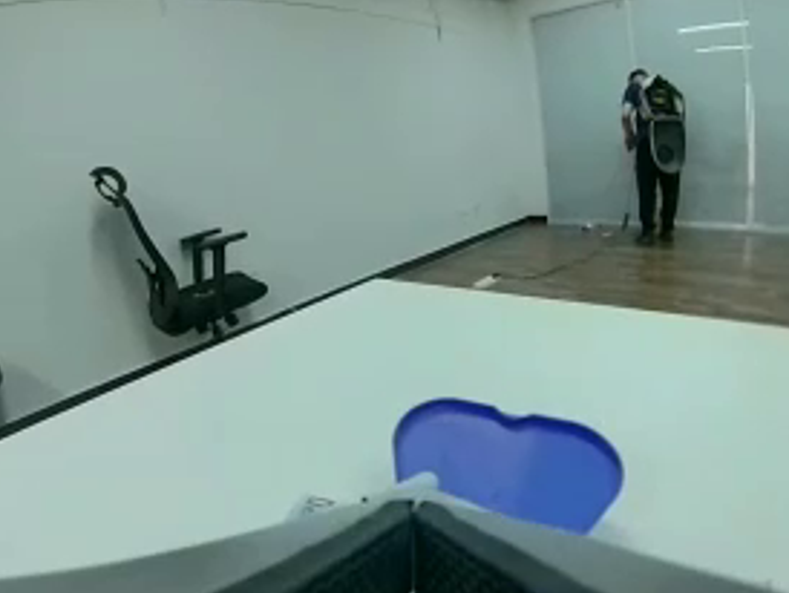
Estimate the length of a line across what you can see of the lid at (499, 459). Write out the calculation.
Physical size ≈ 10.7 cm
Endpoints: (392, 434), (619, 488)
Size in pixels = √((619 − 392)² + (488 − 434)²) = 233 px
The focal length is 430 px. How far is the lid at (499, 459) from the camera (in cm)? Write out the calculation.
Distance from the camera = focal length × physical size ÷ size in pixels = 430 × 10.7 ÷ 233 = 19.7 cm
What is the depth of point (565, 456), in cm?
18.6
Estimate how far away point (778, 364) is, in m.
0.286
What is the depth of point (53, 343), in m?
1.784
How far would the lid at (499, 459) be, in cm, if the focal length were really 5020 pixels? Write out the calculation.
Distance from the camera = focal length × physical size ÷ size in pixels = 5020 × 10.7 ÷ 233 = 230.5 cm
